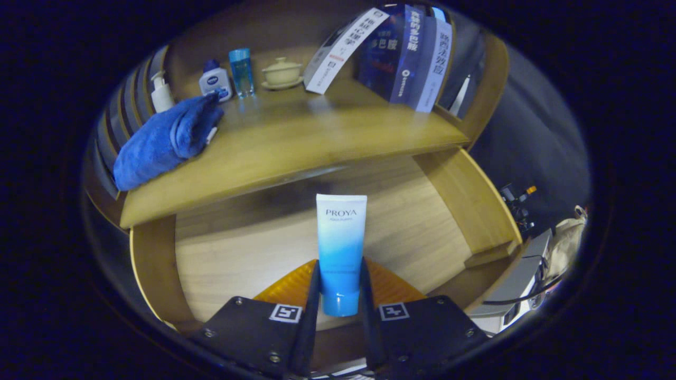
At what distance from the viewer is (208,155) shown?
146 mm

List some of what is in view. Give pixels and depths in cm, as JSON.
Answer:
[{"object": "open drawer", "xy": [401, 221], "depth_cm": 24.2}, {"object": "blue-and-white tube", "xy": [341, 248], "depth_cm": 12.2}]

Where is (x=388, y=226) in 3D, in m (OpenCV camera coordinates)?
(0.066, 0.048, 0.238)

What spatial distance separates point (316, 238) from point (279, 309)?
16.2 centimetres

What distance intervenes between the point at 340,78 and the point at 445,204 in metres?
0.39

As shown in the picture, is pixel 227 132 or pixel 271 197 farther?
pixel 271 197

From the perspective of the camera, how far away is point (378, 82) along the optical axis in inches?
9.32

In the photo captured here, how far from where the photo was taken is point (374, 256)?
0.21 metres

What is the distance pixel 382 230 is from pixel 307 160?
153 mm

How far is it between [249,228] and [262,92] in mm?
300

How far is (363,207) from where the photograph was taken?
121 millimetres

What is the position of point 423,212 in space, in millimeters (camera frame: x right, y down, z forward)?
(129, 29, 253)

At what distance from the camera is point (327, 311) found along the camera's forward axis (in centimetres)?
10.9

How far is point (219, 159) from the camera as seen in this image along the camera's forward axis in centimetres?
14.3

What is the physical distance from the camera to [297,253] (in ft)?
0.69

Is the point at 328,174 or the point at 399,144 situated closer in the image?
the point at 399,144

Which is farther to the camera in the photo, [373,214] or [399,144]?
[373,214]

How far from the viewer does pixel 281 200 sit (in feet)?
0.82
